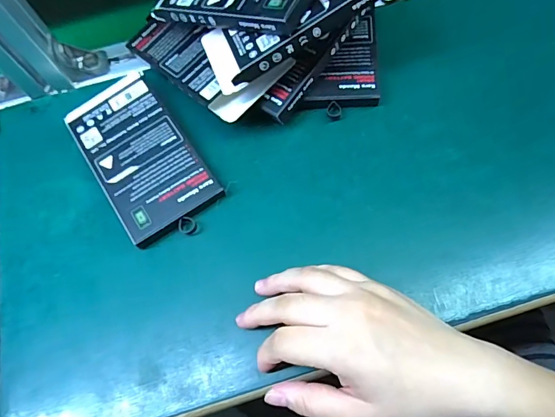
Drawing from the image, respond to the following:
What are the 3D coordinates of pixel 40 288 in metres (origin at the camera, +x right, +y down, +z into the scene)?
(-0.176, 0.061, 0.325)

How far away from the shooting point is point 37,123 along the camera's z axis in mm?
387

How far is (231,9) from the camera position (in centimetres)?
30.9

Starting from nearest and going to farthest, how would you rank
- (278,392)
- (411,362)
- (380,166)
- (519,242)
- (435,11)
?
(411,362), (278,392), (519,242), (380,166), (435,11)

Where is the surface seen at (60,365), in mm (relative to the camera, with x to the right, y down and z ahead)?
(-150, 110, 299)

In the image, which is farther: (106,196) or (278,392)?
(106,196)

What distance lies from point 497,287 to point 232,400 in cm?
19.8

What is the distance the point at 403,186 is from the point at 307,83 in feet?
0.37

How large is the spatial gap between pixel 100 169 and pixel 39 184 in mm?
60

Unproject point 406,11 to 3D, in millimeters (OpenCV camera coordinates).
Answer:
(124, -187, 384)

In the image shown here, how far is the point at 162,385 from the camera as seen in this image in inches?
11.12

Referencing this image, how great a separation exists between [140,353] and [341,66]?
273mm

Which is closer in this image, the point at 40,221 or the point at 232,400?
the point at 232,400

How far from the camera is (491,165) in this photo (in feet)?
1.02

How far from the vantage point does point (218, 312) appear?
29.5cm

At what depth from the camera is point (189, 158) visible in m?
0.34

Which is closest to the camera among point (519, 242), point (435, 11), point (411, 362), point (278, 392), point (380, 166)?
point (411, 362)

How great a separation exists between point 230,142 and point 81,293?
0.16 m

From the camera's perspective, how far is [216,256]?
31.2cm

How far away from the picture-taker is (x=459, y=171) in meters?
0.31

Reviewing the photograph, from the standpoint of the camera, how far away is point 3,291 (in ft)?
1.07

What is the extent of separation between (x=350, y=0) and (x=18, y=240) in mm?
309

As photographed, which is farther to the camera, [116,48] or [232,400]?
[116,48]
